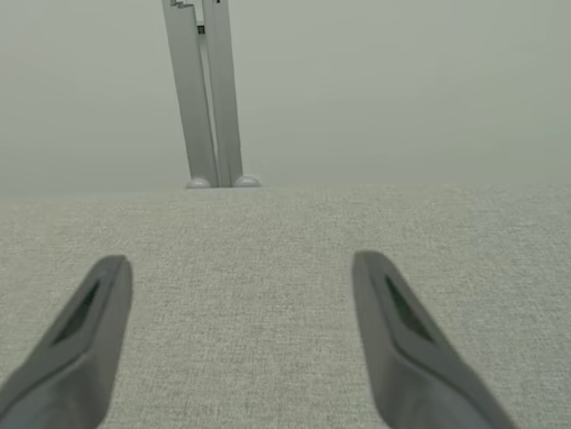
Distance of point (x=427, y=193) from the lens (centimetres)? 42.3 cm.
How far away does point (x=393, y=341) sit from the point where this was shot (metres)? 0.089 m.
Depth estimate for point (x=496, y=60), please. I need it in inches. 26.5 in.
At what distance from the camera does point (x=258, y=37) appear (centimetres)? 67.4 cm.
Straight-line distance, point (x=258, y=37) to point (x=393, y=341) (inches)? 24.9 in.
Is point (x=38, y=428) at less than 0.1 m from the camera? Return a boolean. True
